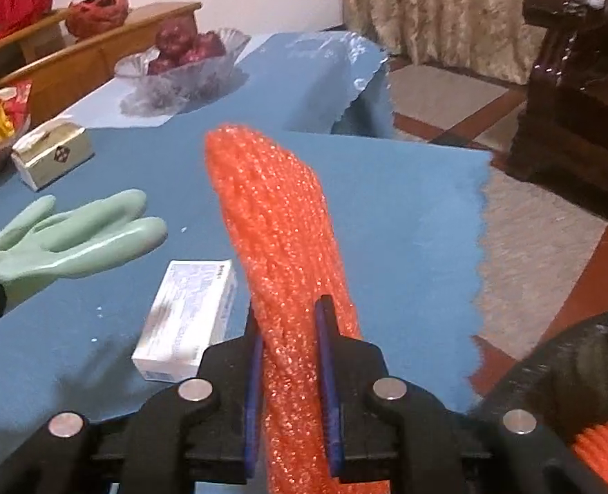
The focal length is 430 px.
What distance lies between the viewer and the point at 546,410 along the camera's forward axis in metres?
0.236

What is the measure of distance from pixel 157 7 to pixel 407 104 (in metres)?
1.164

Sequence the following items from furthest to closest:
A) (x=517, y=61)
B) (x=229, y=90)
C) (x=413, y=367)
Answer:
(x=517, y=61) → (x=229, y=90) → (x=413, y=367)

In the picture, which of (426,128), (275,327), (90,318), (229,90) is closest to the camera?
(275,327)

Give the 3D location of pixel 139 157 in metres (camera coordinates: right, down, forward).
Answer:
(-0.242, -0.128, 0.581)

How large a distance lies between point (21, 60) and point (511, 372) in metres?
1.570

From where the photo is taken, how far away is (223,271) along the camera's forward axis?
339 mm

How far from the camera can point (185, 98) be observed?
0.697 meters

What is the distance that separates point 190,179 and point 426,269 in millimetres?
308

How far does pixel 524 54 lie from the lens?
173.9 centimetres

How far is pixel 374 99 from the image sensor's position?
42.50 inches

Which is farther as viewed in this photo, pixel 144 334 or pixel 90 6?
pixel 90 6

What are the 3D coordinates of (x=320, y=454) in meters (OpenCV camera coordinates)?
(0.005, 0.055, 0.104)

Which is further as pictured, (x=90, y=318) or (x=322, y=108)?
(x=322, y=108)

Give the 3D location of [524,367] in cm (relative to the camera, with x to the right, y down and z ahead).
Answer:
(14.2, 8.2, 24.2)

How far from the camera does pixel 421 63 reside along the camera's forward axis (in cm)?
217.5

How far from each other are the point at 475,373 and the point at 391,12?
7.807 ft

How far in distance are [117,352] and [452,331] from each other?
26.9 centimetres

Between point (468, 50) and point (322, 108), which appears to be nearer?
point (322, 108)

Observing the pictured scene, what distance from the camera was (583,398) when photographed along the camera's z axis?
9.55 inches

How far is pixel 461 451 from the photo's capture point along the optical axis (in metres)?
0.066

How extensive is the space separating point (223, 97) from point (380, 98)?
0.529 metres

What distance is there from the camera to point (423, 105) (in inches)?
68.65
